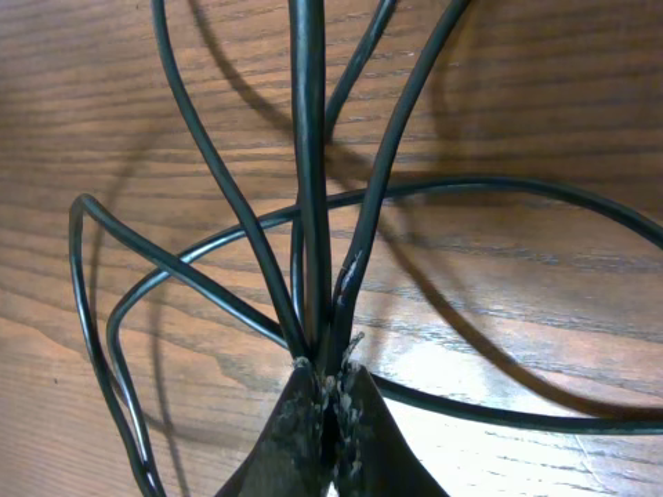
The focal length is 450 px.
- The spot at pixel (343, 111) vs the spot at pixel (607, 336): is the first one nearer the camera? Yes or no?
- no
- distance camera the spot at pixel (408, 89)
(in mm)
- 140 mm
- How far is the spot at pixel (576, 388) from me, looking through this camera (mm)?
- 133 mm
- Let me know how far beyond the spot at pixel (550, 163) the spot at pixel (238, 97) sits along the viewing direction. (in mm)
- 36 mm
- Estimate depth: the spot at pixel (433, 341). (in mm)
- 147 mm
